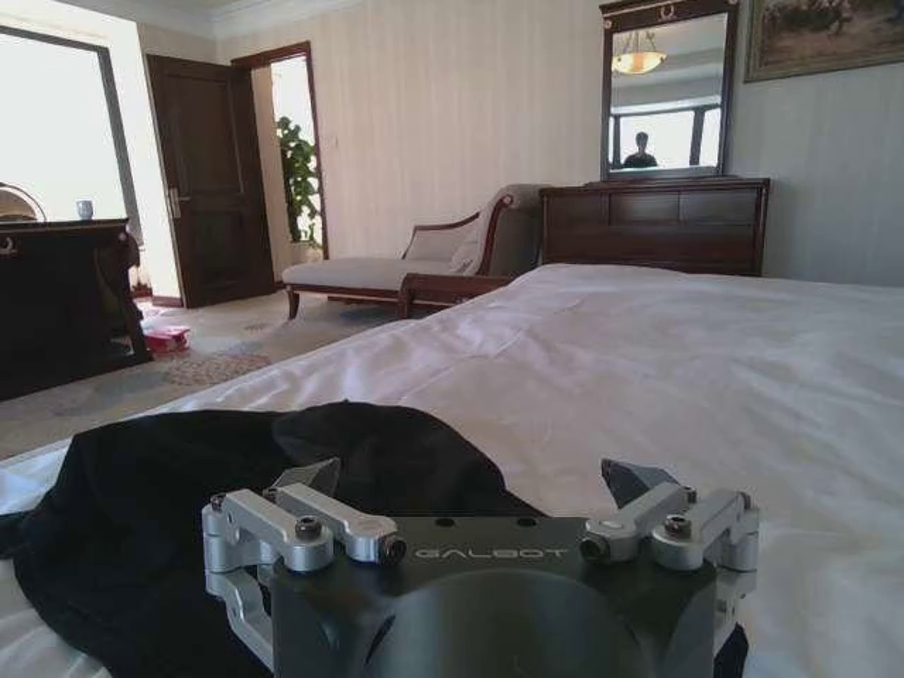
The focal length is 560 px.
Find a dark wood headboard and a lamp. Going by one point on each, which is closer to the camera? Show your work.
Dark wood headboard: pixel (680, 225), depth: about 286.1 cm
Lamp: pixel (636, 62), depth: about 317.6 cm
Compare the depths: 286.1 < 317.6
Closer: dark wood headboard
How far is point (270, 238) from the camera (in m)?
5.221
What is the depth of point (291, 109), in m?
4.789
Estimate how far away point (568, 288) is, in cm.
131.7
